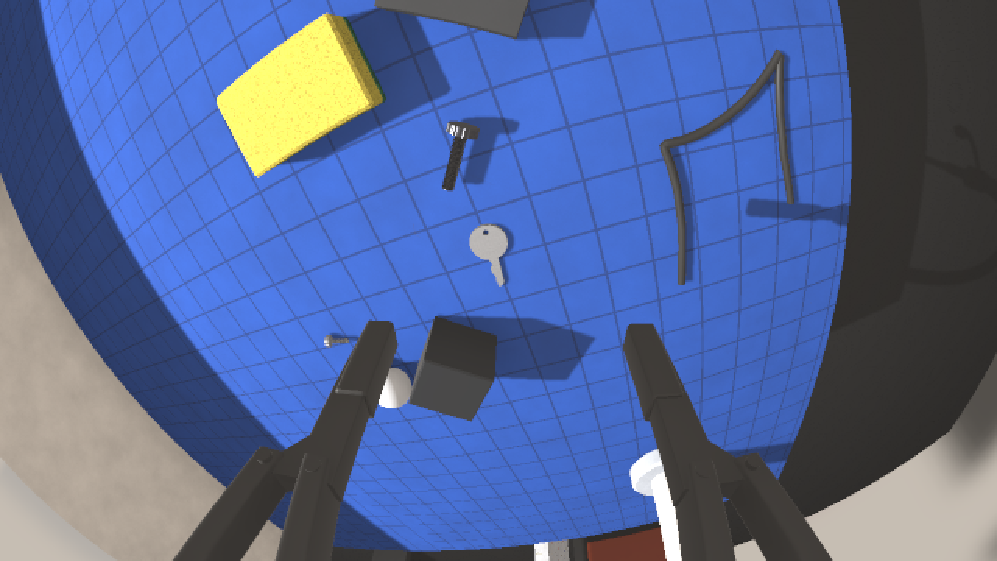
The displacement from the fingertips to the bulb at 396,390 in the end-effector frame is 0.090 meters to the left, 0.146 meters down and 0.105 meters forward.
Along the gripper's pointing direction, the cube at 455,370 lies ahead of the fingertips by 0.084 meters.
The camera is separated from the sponge at 299,92 by 0.185 meters.
The distance between the lens and the key at 489,246 is 0.262 meters.
Along the gripper's own axes, the bolt at 457,150 is offset from the fingertips by 0.032 meters to the left, 0.038 meters up and 0.119 meters forward.
